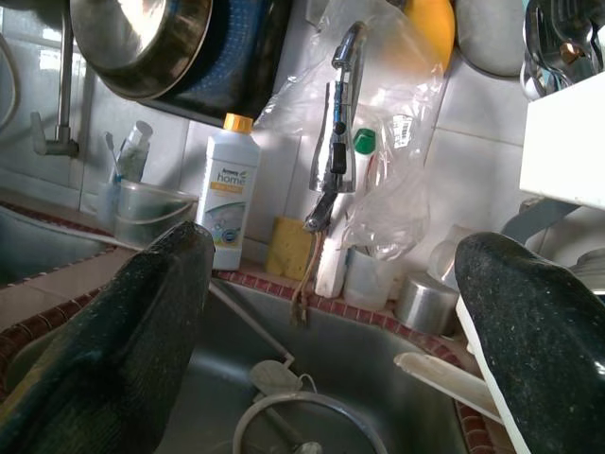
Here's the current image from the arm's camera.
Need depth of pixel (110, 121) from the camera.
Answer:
~657 millimetres
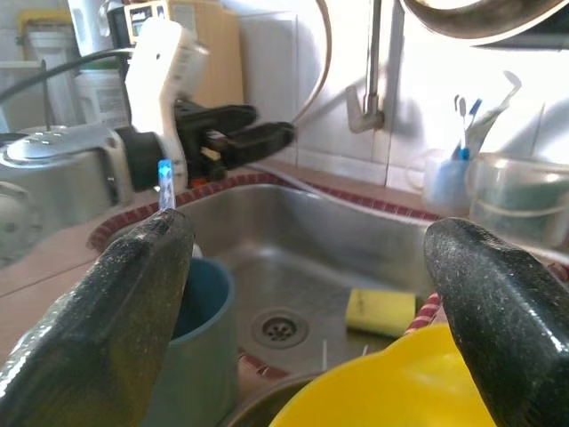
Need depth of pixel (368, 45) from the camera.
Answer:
~516 millimetres
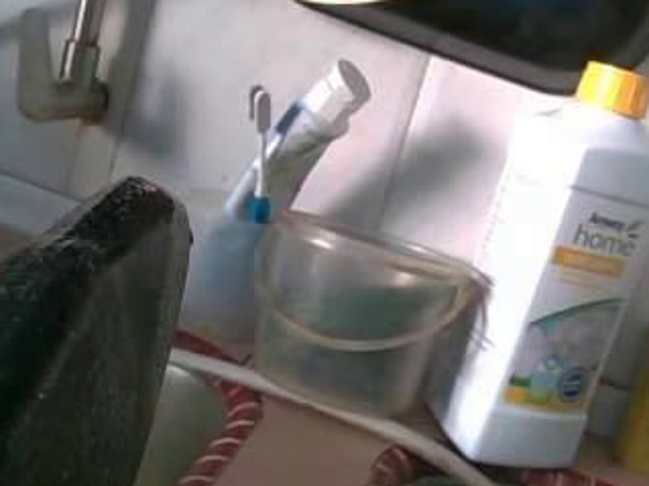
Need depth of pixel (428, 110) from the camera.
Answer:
~520 millimetres
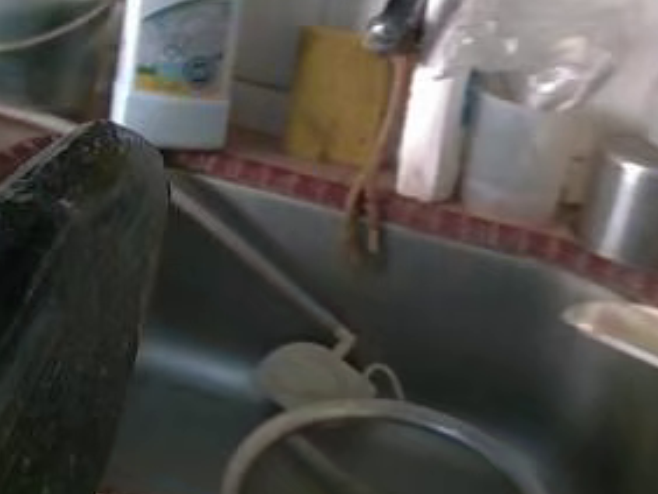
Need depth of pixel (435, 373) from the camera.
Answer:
~621 millimetres
